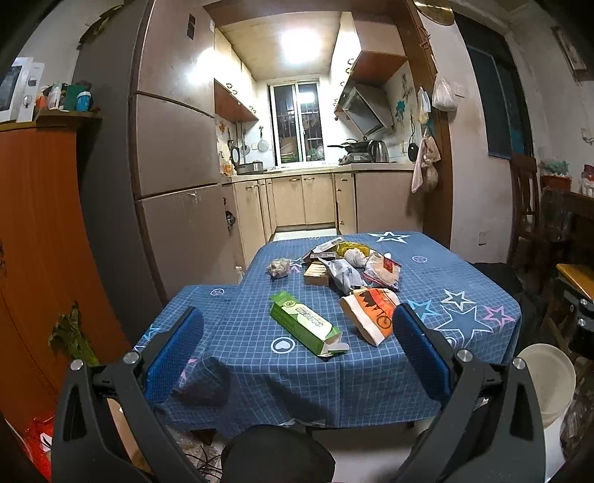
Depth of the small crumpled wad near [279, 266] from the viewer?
53.6 centimetres
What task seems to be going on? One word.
Tidying
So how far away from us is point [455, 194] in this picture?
114.1 centimetres
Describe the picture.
A gripper faces a table with a blue patterned cloth, holding a green and white box and various packets, with a kitchen behind it.
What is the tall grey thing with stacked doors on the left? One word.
Fridge
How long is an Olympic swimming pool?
50 metres
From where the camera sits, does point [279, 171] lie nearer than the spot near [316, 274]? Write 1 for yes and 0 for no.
0
